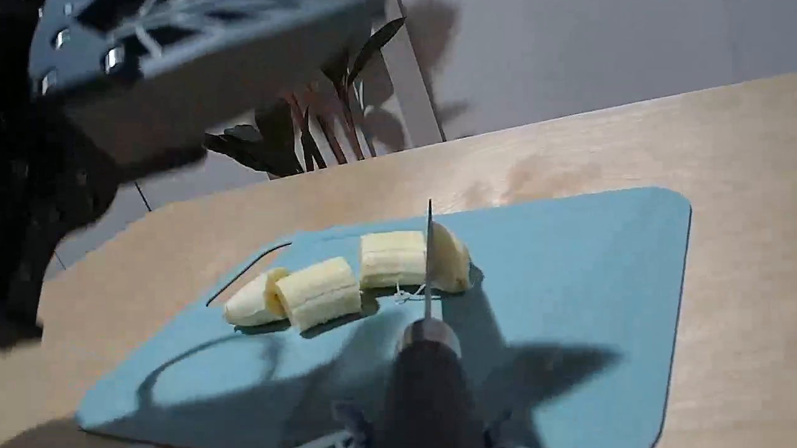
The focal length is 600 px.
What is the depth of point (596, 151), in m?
0.374
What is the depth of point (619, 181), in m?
0.325
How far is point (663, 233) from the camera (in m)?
0.261
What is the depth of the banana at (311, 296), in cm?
27.3
